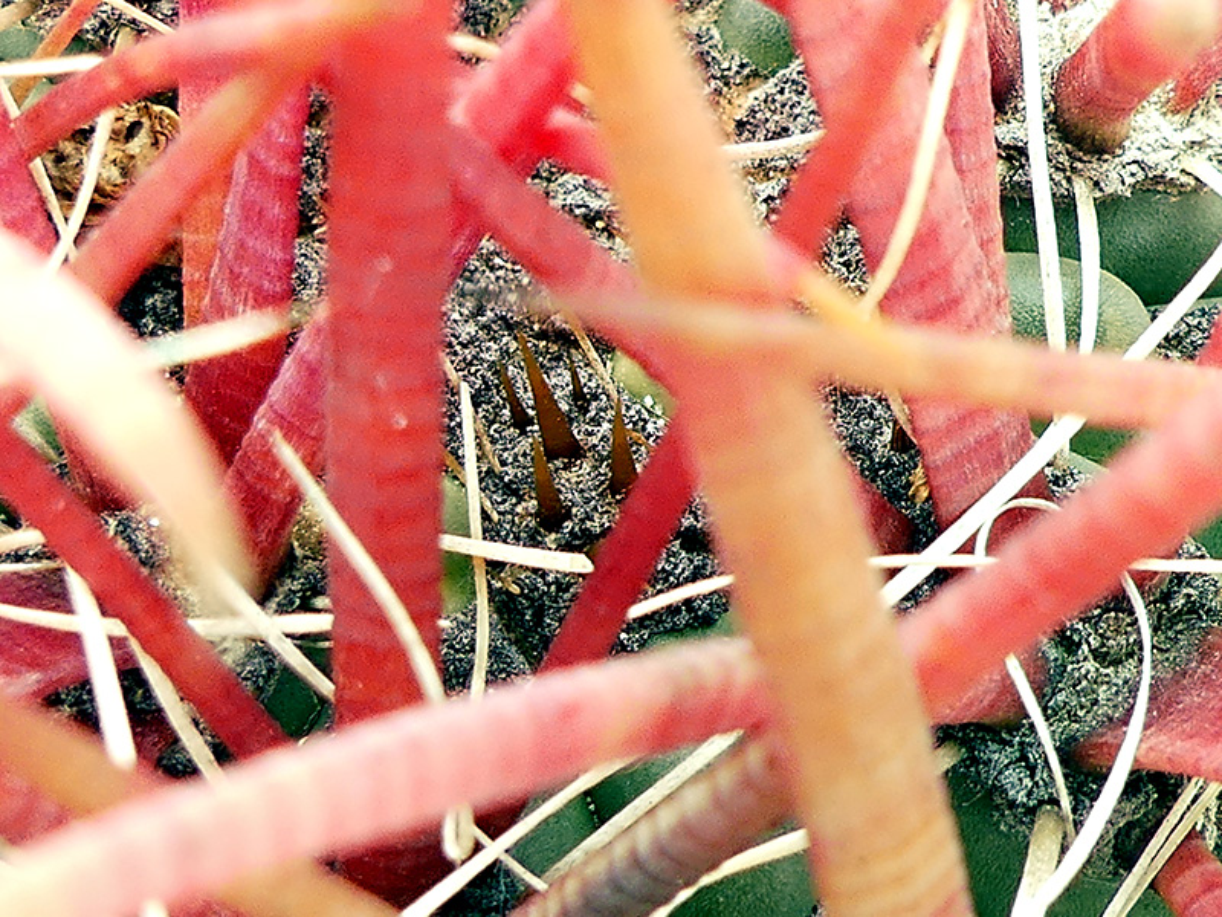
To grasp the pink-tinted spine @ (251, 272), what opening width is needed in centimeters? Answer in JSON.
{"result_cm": 0.3}

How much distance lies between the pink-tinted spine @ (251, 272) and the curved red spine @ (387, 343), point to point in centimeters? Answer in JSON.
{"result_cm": 2.4}

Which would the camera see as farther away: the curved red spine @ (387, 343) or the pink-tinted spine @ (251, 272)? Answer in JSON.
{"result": "pink-tinted spine"}

